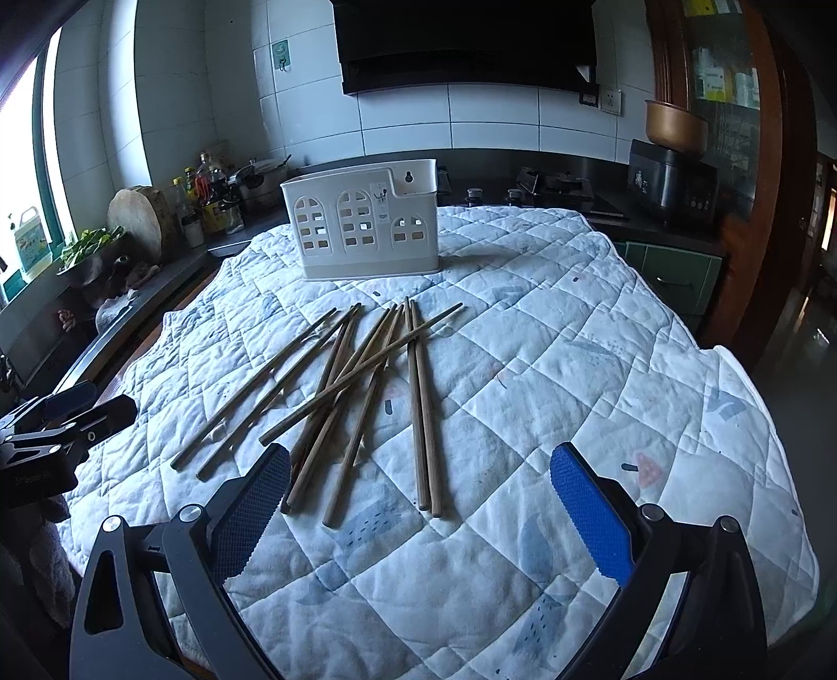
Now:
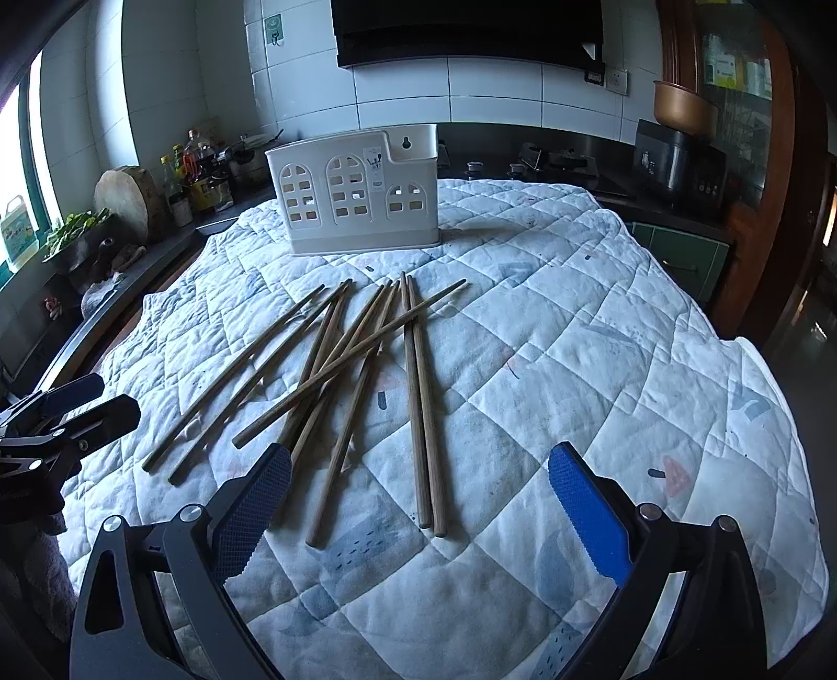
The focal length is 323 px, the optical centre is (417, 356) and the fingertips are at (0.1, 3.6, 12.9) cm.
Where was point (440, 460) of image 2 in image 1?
[437, 455]
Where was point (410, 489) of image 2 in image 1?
[412, 479]
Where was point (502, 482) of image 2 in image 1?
[490, 472]
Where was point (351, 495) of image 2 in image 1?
[361, 484]
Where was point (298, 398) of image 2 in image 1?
[315, 406]
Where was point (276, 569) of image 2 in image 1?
[295, 547]
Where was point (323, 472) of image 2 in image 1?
[337, 466]
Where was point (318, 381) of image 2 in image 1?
[333, 391]
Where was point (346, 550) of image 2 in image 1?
[357, 529]
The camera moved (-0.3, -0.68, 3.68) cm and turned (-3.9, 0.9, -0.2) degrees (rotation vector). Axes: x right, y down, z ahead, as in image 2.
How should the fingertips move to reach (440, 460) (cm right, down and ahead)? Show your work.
In image 1: (437, 455)
Lens distortion: small
With the camera's turn undone = (437, 455) rotated by (3.9, -0.9, 0.2) degrees = (431, 431)
Disparity in y = 431 - 460 = -29 px
Pixels from centre = 431 - 356 = 75 px
Depth = (focal length * move down - pixels from centre * move ahead) / disparity = (323 * (-0.68) - 75 * 3.68) / (-29) = (-219.64 - 276) / (-29) = -495.64 / (-29) = 17.1 cm
Right of the camera ~ 1.3 cm
Down from the camera ~ 5.7 cm
Offset = (right, down, depth) - fingertips = (1.3, 5.7, 17.1) - (0.1, 3.6, 12.9) = (1.2, 2.1, 4.2) cm
Between the fingers? no
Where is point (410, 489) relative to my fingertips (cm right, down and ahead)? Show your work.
In image 1: (412, 479)
Lens distortion: small
With the camera's turn undone = (412, 479) rotated by (3.9, -0.9, 0.2) degrees = (407, 454)
Disparity in y = 454 - 489 = -35 px
Pixels from centre = 454 - 356 = 98 px
Depth = (focal length * move down - pixels from centre * move ahead) / disparity = (323 * (-0.68) - 98 * 3.68) / (-35) = (-219.64 - 360.64) / (-35) = -580.28 / (-35) = 16.6 cm
Right of the camera ~ -0.3 cm
Down from the camera ~ 7.3 cm
Offset = (right, down, depth) - fingertips = (-0.3, 7.3, 16.6) - (0.1, 3.6, 12.9) = (-0.4, 3.7, 3.7) cm
Between the fingers? no
